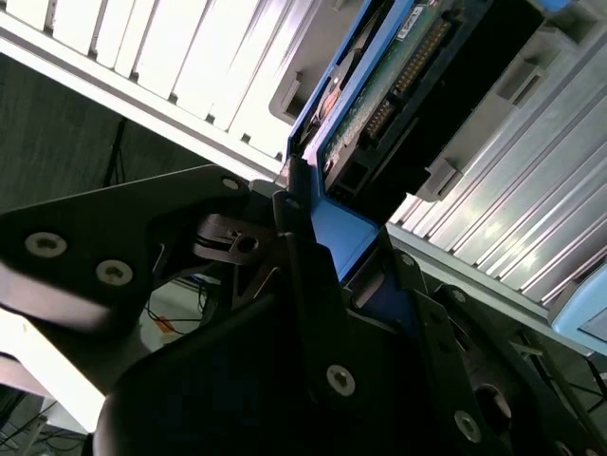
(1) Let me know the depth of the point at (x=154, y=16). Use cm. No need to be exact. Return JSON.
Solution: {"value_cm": 33}
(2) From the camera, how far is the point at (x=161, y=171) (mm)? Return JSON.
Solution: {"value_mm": 1229}
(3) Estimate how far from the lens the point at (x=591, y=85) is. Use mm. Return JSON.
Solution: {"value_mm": 354}
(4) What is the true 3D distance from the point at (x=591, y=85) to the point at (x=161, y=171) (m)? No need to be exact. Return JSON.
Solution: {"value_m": 1.14}
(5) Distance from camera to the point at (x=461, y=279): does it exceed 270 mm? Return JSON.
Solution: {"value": true}
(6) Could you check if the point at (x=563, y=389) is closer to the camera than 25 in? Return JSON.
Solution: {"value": false}
